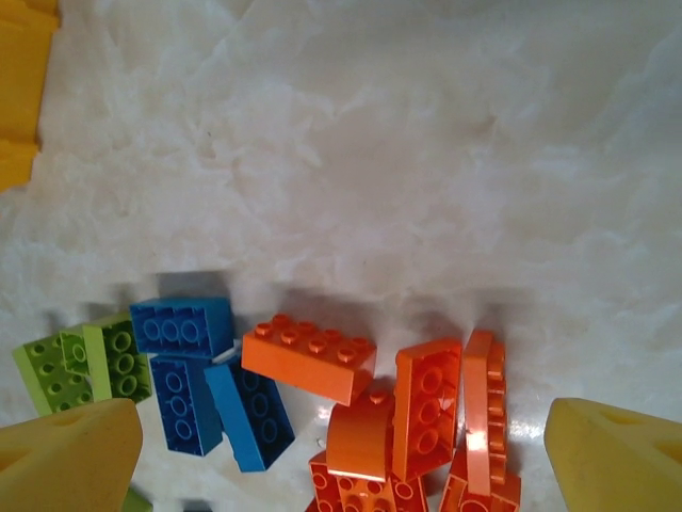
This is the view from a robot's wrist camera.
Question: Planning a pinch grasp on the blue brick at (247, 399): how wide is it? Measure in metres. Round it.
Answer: 0.04 metres

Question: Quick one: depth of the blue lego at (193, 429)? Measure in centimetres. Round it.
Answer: 26 centimetres

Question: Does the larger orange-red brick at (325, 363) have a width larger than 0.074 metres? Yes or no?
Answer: no

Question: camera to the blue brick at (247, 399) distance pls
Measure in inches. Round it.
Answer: 9 inches

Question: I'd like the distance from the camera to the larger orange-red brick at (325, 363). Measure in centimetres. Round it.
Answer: 20 centimetres

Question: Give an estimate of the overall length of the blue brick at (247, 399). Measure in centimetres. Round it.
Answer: 6 centimetres

